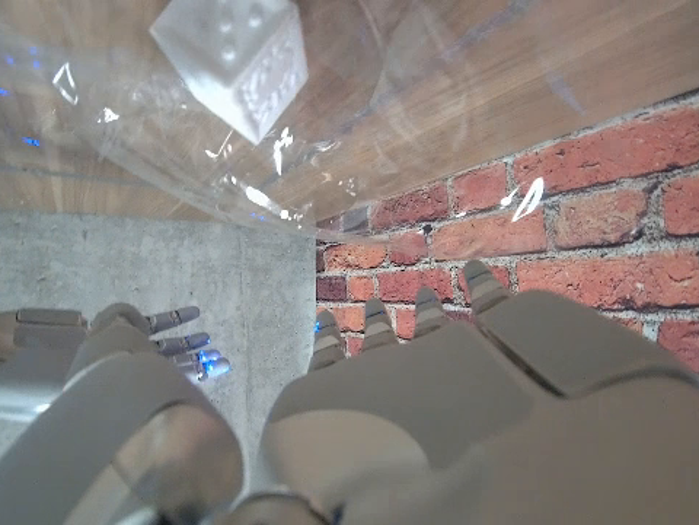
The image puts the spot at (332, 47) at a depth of 24 cm.
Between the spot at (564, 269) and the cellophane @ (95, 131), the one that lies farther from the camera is the spot at (564, 269).
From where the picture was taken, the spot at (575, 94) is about 34 cm away.
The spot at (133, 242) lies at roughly 65 cm from the camera.
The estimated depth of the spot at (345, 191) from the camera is 60 cm.
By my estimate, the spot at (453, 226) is 55 cm from the camera.
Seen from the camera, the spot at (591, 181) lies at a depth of 41 cm.
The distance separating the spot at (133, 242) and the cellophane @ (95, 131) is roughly 38 cm.
